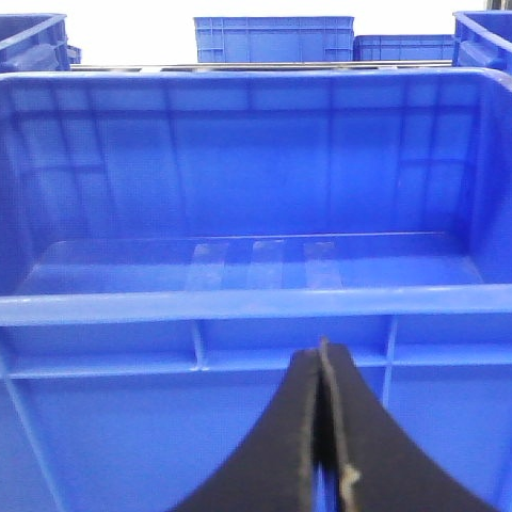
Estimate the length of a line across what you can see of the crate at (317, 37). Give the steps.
Physical size: about 32.2 cm
Opposite edges: (196, 40), (352, 38)
Size in pixels = sqrt((352 - 196)^2 + (40 - 38)^2) = 156 px
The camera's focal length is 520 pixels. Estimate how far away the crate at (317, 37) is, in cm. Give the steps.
Distance from the camera = focal length * physical size / size in pixels = 520 * 32.2 / 156 = 107.3 cm
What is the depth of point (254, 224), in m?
0.485
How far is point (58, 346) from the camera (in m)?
0.177
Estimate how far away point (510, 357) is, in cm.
18.4
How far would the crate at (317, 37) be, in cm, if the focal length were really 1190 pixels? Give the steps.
Distance from the camera = focal length * physical size / size in pixels = 1190 * 32.2 / 156 = 245.6 cm
